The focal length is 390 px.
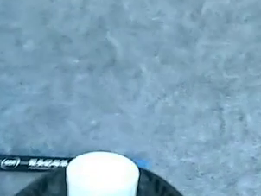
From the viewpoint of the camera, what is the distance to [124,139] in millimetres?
245

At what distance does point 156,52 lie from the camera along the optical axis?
232 mm

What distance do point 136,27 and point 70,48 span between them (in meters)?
0.042

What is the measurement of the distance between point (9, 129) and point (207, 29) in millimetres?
136

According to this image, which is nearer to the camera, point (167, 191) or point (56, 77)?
point (167, 191)

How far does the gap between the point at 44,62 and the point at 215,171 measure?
4.99 inches

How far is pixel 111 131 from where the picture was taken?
9.59 inches

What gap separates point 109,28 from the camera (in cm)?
22.9

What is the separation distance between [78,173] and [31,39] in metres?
0.136

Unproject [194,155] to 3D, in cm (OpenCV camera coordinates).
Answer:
(4.1, 3.7, 24.6)

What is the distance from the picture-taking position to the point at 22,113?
0.242 m

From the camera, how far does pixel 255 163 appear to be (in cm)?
24.6

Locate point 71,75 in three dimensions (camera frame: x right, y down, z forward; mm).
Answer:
(-36, -14, 236)

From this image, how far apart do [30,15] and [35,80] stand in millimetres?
39

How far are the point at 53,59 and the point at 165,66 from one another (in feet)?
0.222

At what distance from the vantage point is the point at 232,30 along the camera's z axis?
0.746 ft

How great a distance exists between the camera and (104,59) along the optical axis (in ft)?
0.765

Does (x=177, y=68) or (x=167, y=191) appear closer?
(x=167, y=191)

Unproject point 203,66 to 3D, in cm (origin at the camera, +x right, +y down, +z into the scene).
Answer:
(4.3, -1.9, 23.3)

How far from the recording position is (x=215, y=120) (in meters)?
0.240
